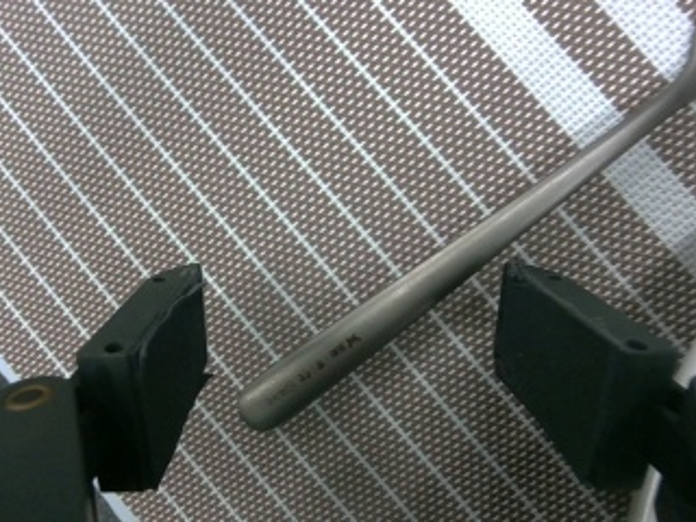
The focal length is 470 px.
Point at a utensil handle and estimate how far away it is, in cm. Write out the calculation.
Pixel: (314, 366)
Edges: (243, 420), (683, 90)
Apparent size = sqrt((683 - 243)^2 + (420 - 90)^2) = 550 px
True size: about 13.0 cm
Distance = focal length * true size / apparent size = 470 * 13.0 / 550 = 11.1 cm
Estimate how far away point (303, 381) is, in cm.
12.0
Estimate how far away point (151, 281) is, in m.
0.091
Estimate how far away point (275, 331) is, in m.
0.125
